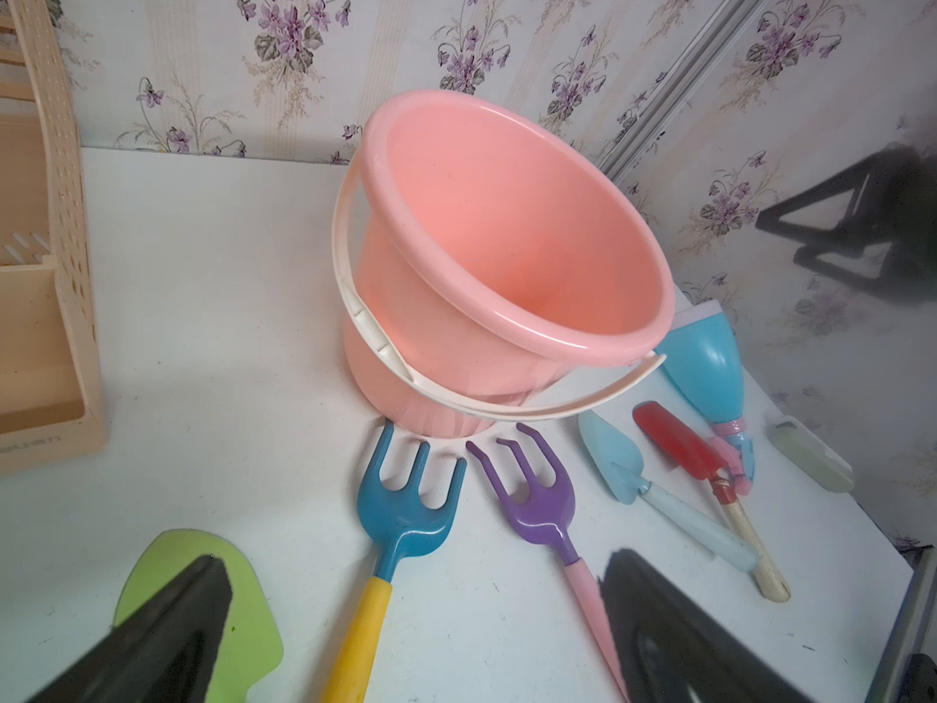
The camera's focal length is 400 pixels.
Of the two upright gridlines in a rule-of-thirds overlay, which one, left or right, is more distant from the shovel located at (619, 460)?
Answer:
left
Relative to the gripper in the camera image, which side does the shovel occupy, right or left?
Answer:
right
